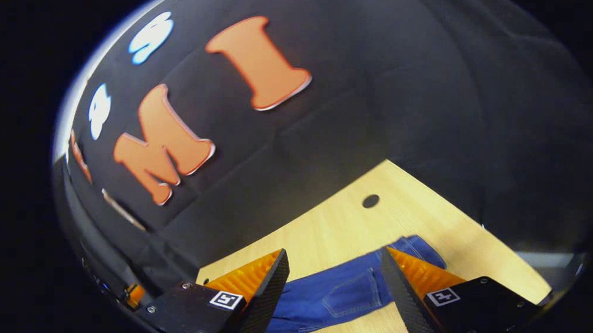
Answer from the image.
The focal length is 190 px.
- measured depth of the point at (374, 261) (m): 0.220
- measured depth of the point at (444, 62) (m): 0.232
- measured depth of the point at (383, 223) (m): 0.273
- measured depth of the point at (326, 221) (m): 0.376
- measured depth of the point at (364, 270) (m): 0.217
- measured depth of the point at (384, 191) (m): 0.339
